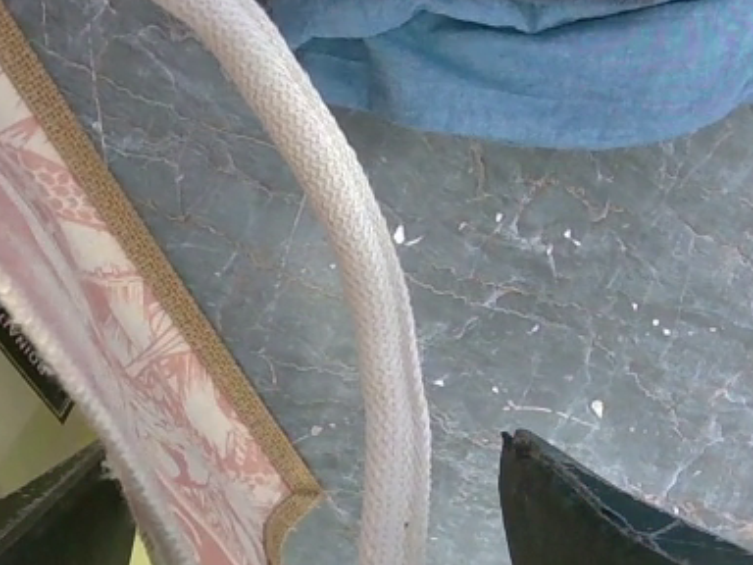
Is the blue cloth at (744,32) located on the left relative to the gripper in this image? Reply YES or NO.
NO.
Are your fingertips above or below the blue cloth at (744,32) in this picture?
The fingertips appear below the blue cloth at (744,32) in the picture.
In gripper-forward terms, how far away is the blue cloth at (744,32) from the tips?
I'd say 16.7 centimeters.
